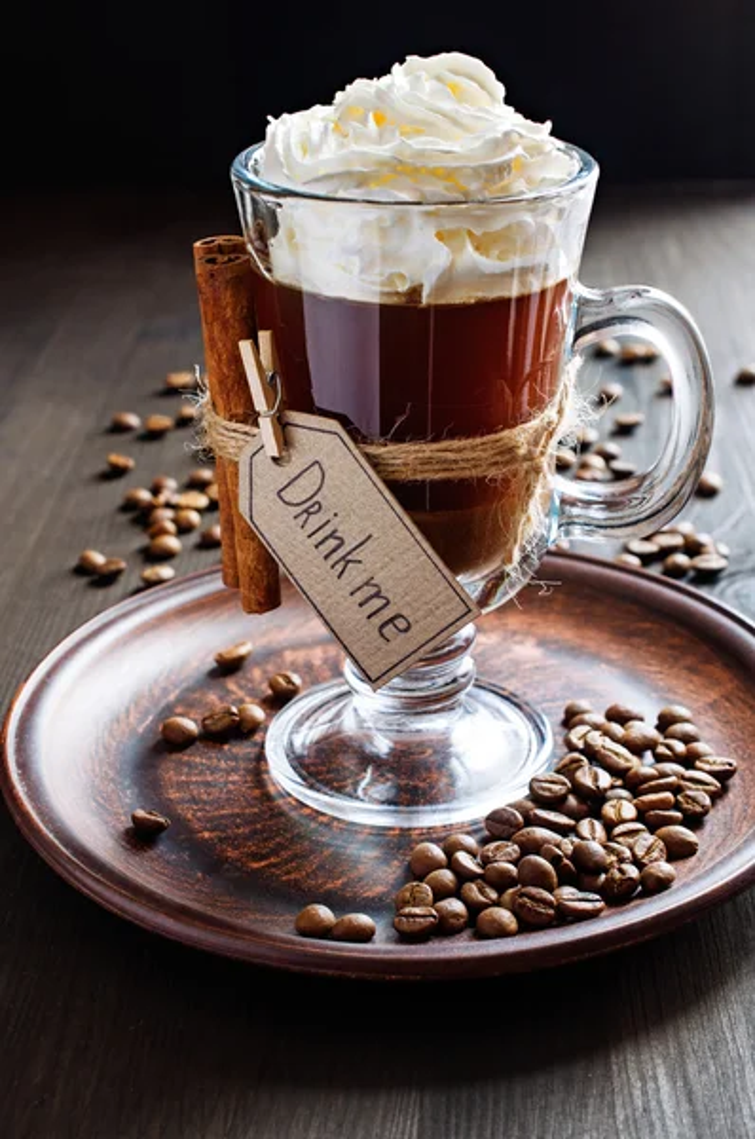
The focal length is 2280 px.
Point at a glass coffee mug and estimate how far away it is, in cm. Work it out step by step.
Pixel: (448, 374)
Edge pixels: (437, 824), (460, 204)
Span in the image = √((460 - 437)² + (824 - 204)²) = 620 px
Actual span ≈ 13.3 cm
Distance from the camera = focal length × actual span / span in the image = 2280 × 13.3 / 620 = 48.9 cm
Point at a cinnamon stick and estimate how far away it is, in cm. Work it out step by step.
Pixel: (232, 405)
Edge pixels: (217, 238), (251, 610)
Span in the image = √((251 - 217)² + (610 - 238)²) = 374 px
Actual span ≈ 8.3 cm
Distance from the camera = focal length × actual span / span in the image = 2280 × 8.3 / 374 = 50.6 cm
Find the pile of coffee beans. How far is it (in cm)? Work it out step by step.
Pixel: (575, 830)
Edge pixels: (401, 936), (712, 750)
Span in the image = √((712 - 401)² + (936 - 750)²) = 362 px
Actual span ≈ 7.7 cm
Distance from the camera = focal length × actual span / span in the image = 2280 × 7.7 / 362 = 48.5 cm
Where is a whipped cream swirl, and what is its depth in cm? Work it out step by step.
Pixel: (410, 166)
Edge pixels: (262, 177), (573, 173)
Span in the image = √((573 - 262)² + (177 - 173)²) = 311 px
Actual span ≈ 6.3 cm
Distance from the camera = focal length × actual span / span in the image = 2280 × 6.3 / 311 = 46.2 cm
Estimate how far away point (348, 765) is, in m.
0.533
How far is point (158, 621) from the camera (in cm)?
58.7
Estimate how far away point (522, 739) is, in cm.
54.3
